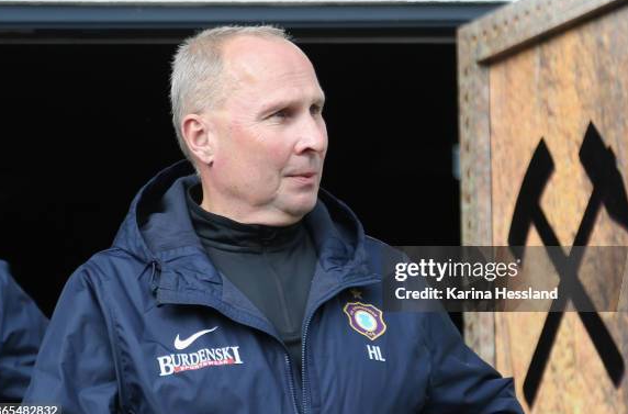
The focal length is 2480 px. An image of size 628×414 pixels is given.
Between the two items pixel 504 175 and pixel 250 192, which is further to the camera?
pixel 504 175

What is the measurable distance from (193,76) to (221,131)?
160mm

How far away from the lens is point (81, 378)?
436cm

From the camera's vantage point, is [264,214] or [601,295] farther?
[601,295]

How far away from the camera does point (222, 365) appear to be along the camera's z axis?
4348mm

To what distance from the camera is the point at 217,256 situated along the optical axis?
4794 millimetres

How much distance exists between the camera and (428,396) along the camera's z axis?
15.5 feet

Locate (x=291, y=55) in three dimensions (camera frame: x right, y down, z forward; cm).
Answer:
(-4, -29, 480)

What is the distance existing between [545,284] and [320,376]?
3083 millimetres

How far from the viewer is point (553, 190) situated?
7451mm

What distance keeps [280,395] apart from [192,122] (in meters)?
0.81

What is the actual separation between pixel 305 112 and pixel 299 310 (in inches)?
15.5

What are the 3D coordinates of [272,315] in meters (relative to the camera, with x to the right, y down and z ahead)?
(-0.08, 0.20, 4.59)

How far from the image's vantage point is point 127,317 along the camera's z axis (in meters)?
4.45

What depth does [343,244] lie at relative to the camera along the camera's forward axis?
4.93m

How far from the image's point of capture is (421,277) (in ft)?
17.3

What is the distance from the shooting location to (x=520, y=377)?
25.7 ft

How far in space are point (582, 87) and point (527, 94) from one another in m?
0.60

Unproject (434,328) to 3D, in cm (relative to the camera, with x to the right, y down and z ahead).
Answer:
(23, 24, 482)

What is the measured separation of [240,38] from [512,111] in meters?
3.10

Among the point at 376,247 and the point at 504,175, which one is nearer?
the point at 376,247
